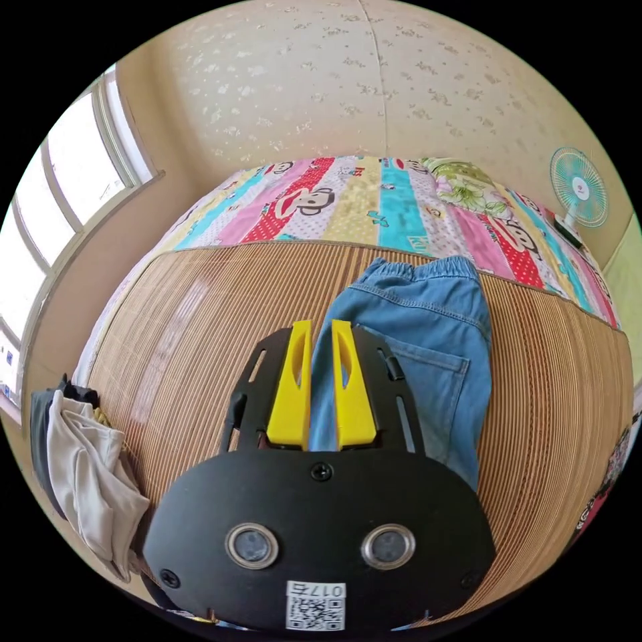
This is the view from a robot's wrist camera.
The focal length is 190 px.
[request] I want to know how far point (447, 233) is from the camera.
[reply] around 328 mm
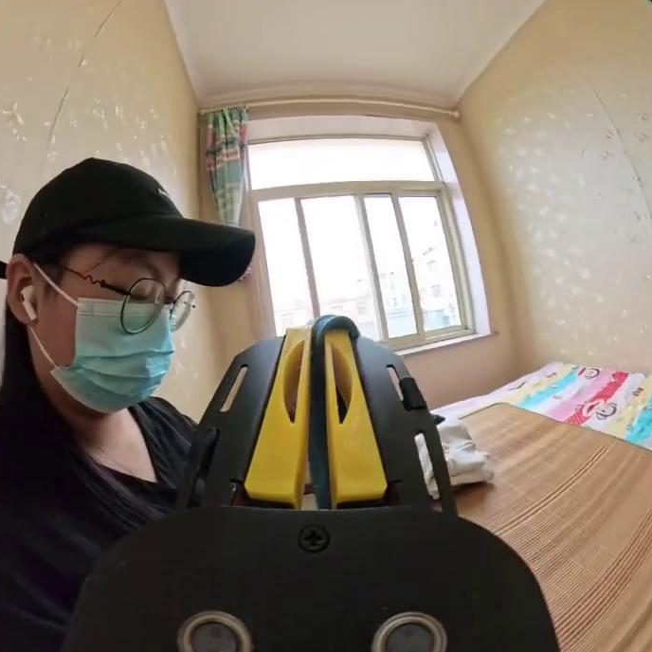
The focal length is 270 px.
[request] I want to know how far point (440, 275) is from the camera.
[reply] around 2144 mm
